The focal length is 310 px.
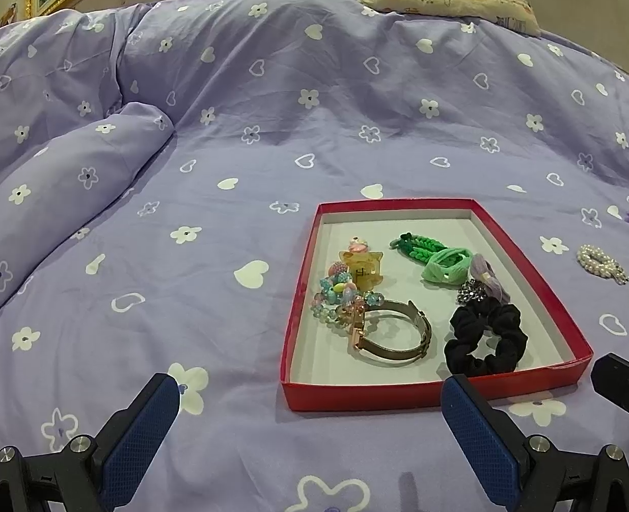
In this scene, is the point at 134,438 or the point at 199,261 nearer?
the point at 134,438

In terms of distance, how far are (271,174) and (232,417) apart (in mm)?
436

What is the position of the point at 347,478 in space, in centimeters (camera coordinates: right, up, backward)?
(1.7, -10.8, -12.6)

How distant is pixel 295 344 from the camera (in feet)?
0.70

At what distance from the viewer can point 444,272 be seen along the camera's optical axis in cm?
27.3

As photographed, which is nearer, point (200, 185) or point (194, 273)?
point (194, 273)

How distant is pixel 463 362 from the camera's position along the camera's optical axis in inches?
6.84

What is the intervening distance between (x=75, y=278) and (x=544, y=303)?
1.760ft

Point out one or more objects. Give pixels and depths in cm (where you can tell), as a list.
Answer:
- beaded bracelet [343, 301]
- purple tie [490, 278]
- black scrunchie [486, 338]: 19.9 cm
- red tray [432, 394]: 15.6 cm
- watch [393, 335]: 23.0 cm

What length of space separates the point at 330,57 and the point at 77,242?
582mm

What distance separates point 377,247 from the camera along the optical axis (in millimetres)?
355

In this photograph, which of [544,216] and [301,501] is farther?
[544,216]

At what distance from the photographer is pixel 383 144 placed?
0.56 meters

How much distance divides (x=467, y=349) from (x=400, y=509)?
0.363ft

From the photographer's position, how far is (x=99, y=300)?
0.29 metres

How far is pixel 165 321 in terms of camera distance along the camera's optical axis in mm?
262

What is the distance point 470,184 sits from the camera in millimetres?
457

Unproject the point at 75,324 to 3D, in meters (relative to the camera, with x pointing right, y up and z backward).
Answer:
(-0.260, -0.067, -0.263)
